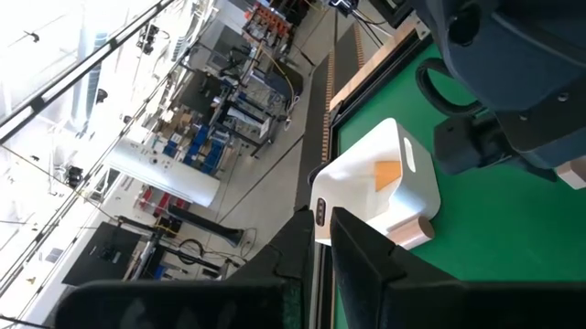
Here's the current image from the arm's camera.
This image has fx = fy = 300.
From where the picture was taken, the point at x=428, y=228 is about 14.7 inches away.
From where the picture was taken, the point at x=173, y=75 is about 194.4 inches away.
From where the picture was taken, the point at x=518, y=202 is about 11.9 inches away.
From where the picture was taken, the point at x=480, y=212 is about 13.2 inches away.
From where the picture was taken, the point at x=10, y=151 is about 133.4 inches away.
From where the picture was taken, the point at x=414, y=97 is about 21.7 inches away.
